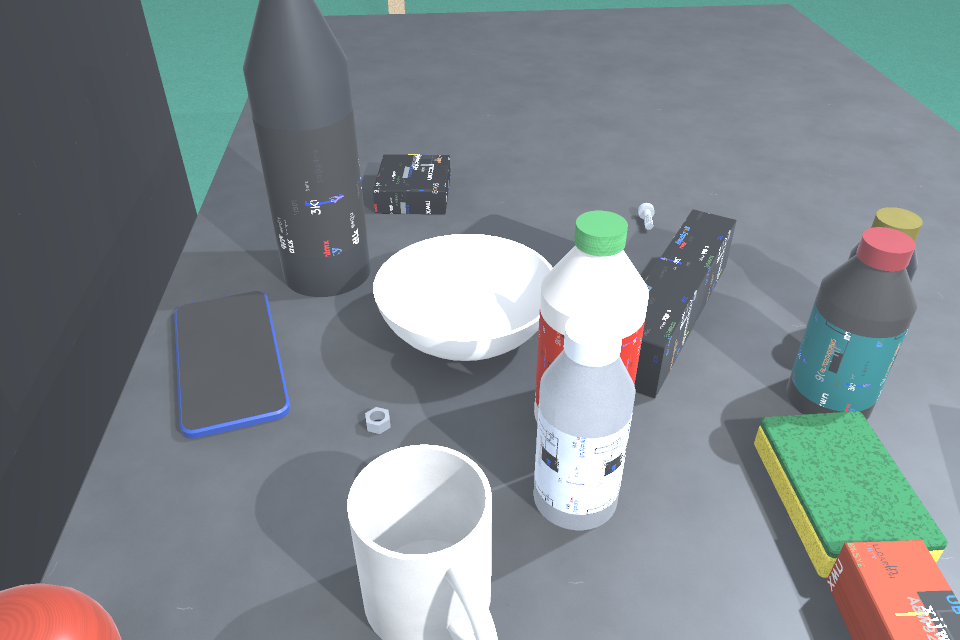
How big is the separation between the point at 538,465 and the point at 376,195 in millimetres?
383

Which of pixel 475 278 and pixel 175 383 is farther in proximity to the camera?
pixel 475 278

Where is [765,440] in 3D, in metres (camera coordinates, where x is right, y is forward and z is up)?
(0.185, 0.497, -0.078)

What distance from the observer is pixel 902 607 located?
15.02 inches

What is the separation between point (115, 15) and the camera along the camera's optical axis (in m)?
1.14

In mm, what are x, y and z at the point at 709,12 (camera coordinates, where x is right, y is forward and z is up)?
(381, 1276, 511)

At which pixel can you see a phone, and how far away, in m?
[228, 365], 0.570 m

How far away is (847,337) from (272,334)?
16.16 inches

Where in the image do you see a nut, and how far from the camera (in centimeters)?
(377,415), 53.5 centimeters

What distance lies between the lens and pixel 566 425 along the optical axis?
16.25 inches

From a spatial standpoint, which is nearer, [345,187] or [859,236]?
[345,187]

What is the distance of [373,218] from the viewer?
753 mm

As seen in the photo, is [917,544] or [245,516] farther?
[245,516]

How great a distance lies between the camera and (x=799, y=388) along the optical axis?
535 mm

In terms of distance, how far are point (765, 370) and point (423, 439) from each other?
10.31 inches

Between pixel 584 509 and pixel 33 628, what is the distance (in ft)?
0.93

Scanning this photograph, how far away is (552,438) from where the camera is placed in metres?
0.43

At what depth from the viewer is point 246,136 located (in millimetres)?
903

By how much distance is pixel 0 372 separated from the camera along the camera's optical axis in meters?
0.80
